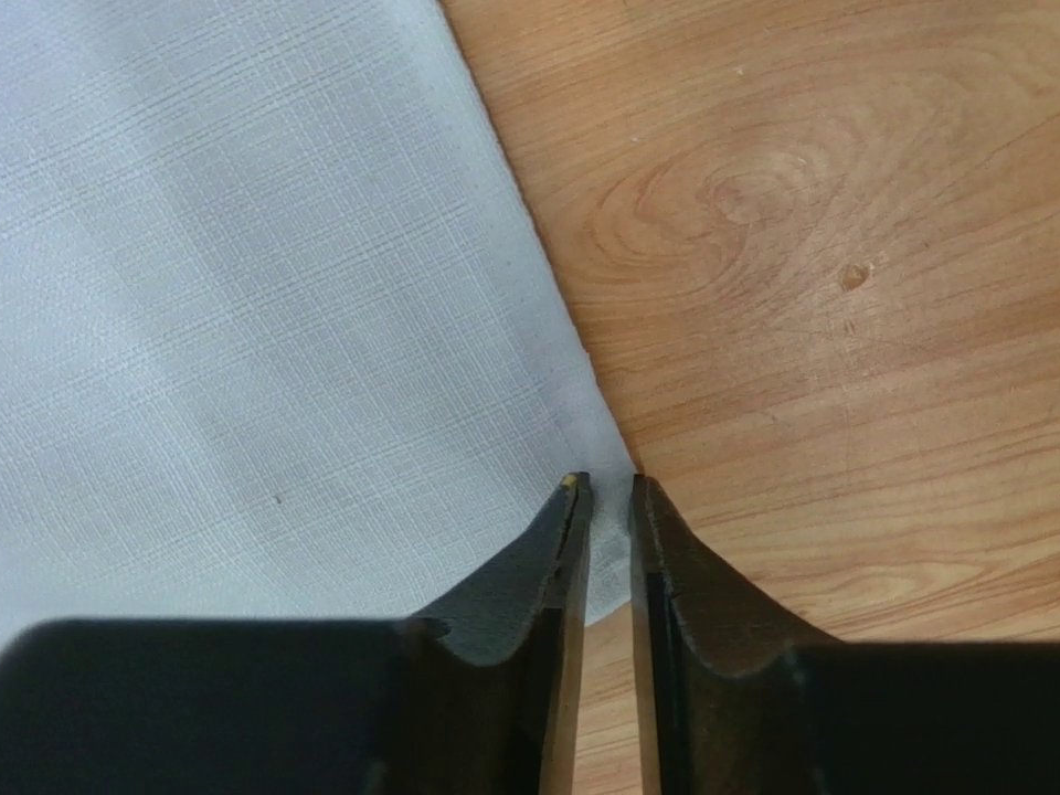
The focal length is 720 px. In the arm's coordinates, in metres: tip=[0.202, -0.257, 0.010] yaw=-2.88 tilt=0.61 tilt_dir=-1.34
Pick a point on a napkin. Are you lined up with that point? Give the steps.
Napkin: pixel (197, 299)
Going straight down, the gripper lands at: (610, 489)
Offset right in the image: about -0.081 m
Offset up in the image: about 0.040 m
Image right, in the arm's axes = (cos(yaw), sin(yaw)) = (cos(-2.88), sin(-2.88)) = (-0.966, -0.259)
Image up, in the arm's axes = (-sin(yaw), cos(yaw)) = (0.259, -0.966)
Move = offset right * image right + offset up * image up = -0.081 * (-0.966, -0.259) + 0.040 * (0.259, -0.966) = (0.089, -0.018) m
Goal = tip + move = (0.202, -0.257) + (0.089, -0.018) = (0.291, -0.275) m
Distance to move = sqrt(0.089^2 + (-0.018)^2) = 0.091 m
Lined up (within 0.02 m)? 0.091 >= 0.02, so no
